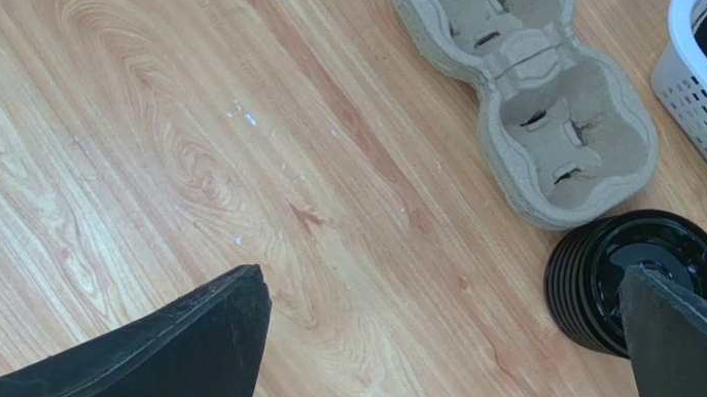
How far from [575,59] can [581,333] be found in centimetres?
17.7

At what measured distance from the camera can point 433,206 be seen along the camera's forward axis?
0.452 metres

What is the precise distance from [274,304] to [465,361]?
0.131 m

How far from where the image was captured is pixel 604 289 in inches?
14.74

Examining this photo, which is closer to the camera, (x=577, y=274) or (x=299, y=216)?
(x=577, y=274)

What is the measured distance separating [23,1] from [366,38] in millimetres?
217

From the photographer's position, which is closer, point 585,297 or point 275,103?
point 585,297

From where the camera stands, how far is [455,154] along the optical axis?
460 millimetres

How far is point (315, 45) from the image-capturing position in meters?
0.463

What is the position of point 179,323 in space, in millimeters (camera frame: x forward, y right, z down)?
(112, -28, 20)

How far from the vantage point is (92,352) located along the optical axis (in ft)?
0.329

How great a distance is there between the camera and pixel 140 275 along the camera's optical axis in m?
0.428

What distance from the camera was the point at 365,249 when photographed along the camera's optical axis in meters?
0.443

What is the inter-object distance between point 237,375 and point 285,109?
0.338m

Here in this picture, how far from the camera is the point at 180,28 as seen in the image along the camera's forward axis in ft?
1.499

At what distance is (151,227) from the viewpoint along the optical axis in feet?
1.423

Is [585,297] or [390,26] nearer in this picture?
[585,297]

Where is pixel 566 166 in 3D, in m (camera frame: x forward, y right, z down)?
(0.439, 0.146, -0.022)

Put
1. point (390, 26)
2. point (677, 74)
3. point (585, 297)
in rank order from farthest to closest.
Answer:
point (390, 26) → point (677, 74) → point (585, 297)

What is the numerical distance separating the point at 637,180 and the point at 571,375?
14.3 cm

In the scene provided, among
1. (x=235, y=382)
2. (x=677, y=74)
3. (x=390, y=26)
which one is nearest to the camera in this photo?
(x=235, y=382)

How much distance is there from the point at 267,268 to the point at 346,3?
0.628ft

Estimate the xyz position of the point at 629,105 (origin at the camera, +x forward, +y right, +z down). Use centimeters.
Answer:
(41.0, 17.8, -6.1)
